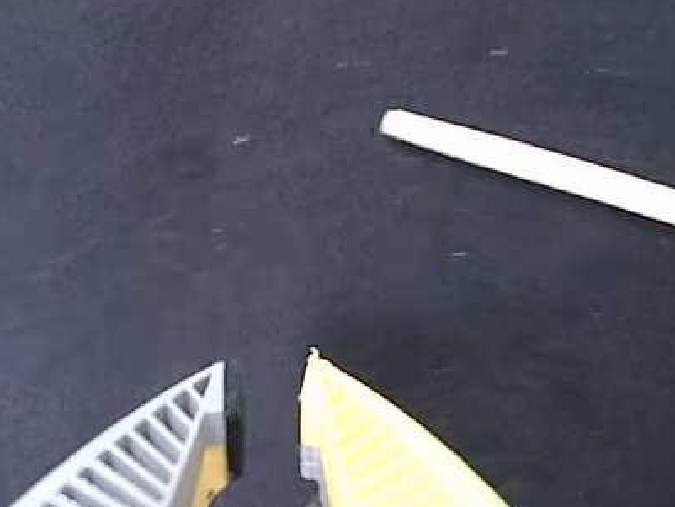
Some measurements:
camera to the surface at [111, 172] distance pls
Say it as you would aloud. Fourteen centimetres.
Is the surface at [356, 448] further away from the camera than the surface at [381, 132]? No.
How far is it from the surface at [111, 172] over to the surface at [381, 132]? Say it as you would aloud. Five centimetres.
